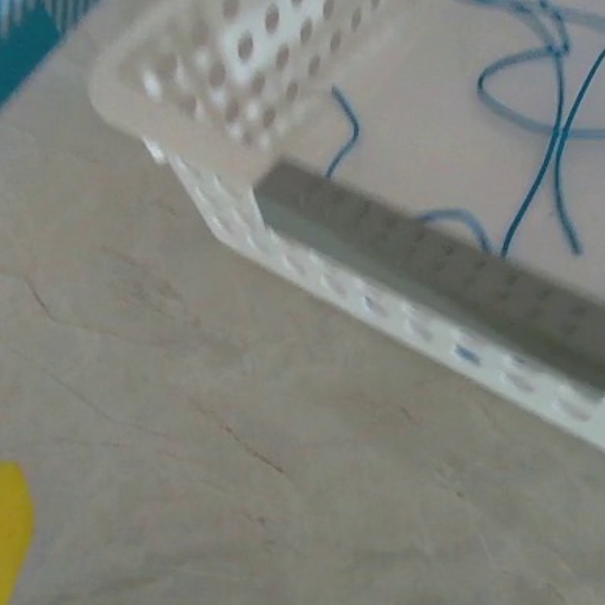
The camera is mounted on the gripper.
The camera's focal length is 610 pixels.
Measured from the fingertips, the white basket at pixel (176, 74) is 0.13 m away.
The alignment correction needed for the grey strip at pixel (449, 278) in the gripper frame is 0.02 m right and 0.02 m up.
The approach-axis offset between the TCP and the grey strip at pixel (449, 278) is 0.03 m.
